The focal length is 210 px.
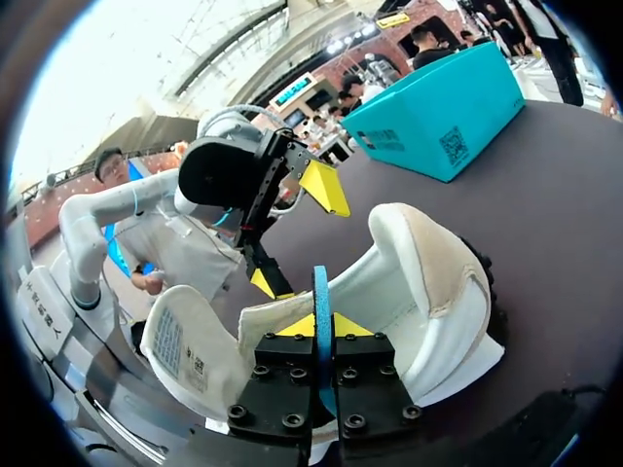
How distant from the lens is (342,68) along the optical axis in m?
4.863

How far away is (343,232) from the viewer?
36.8 centimetres

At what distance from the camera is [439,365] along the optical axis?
2.58 inches

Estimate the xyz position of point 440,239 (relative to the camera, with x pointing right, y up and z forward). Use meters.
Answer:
(0.046, 0.000, 0.074)

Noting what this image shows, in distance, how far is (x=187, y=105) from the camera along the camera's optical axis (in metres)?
4.211

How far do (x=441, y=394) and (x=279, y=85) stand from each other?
7.604 m

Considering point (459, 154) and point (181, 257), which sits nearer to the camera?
point (459, 154)

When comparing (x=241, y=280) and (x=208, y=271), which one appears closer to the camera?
(x=241, y=280)

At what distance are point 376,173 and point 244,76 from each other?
7.215 meters

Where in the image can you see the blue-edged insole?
(320, 287)

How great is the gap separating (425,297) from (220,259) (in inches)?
37.95

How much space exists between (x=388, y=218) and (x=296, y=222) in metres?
0.561

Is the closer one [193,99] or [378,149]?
[378,149]

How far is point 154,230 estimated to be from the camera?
0.684m

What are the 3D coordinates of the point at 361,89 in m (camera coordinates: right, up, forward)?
(0.390, 1.631, 1.766)

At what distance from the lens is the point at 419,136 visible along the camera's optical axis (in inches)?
8.85

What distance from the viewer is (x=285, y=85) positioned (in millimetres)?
5345

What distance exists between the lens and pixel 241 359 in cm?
11.8
